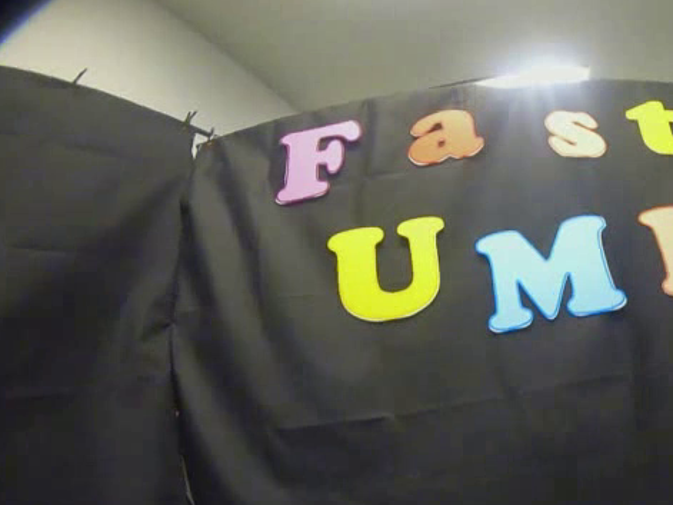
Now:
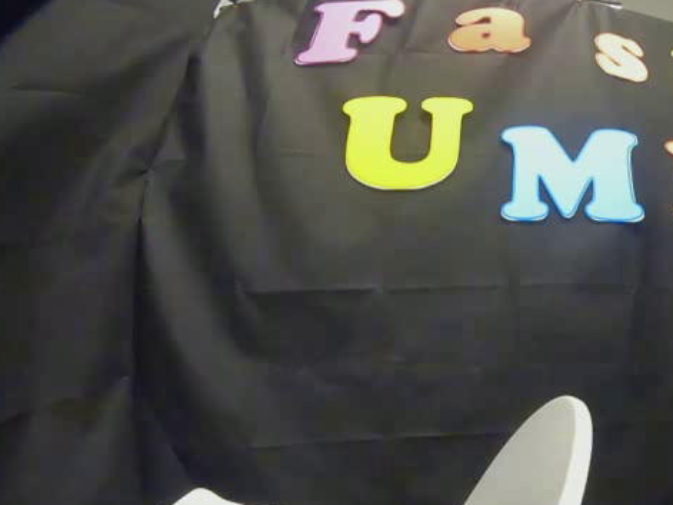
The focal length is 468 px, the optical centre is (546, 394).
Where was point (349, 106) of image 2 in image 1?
[333, 242]
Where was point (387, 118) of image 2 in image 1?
[369, 249]
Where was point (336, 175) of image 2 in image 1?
[334, 313]
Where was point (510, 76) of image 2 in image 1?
[472, 182]
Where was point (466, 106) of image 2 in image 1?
[437, 224]
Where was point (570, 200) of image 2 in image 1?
[552, 301]
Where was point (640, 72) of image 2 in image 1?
[597, 145]
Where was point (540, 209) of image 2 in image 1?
[525, 316]
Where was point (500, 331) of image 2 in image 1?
[509, 436]
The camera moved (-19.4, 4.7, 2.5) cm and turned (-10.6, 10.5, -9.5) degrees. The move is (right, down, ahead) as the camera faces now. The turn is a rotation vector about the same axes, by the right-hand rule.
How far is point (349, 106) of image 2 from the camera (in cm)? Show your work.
In image 1: (333, 242)
Lens distortion: too large to triangulate
Estimated depth ≈ 89.3 cm
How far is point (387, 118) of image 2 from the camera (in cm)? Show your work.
In image 1: (369, 249)
Lens distortion: too large to triangulate
Estimated depth ≈ 93.6 cm
